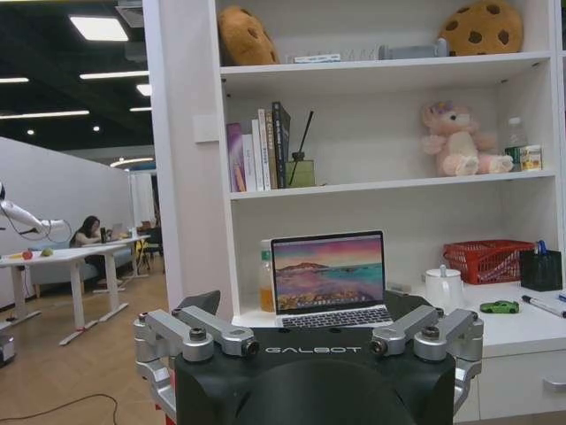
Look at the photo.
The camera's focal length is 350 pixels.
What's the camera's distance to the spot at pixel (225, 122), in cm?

98.0 cm

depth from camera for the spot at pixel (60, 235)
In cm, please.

313.9 cm

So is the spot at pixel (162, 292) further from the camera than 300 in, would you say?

no

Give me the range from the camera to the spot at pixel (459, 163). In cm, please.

104.3 cm

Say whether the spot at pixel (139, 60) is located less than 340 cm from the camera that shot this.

no

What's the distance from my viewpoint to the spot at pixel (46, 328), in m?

3.417 m

